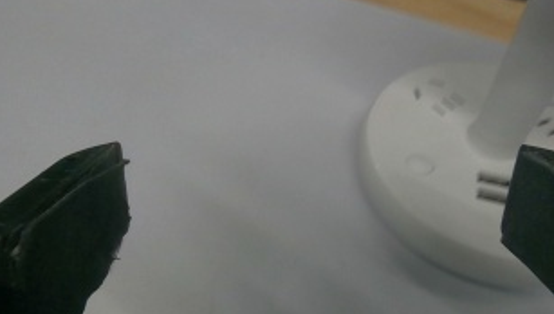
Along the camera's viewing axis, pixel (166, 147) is 226 mm out.
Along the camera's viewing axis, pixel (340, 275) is 175 mm out.
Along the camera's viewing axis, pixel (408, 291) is 169 mm out.
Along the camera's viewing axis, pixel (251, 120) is 236 mm out.
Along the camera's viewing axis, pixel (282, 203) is 199 mm out.
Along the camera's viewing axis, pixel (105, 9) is 323 mm out.
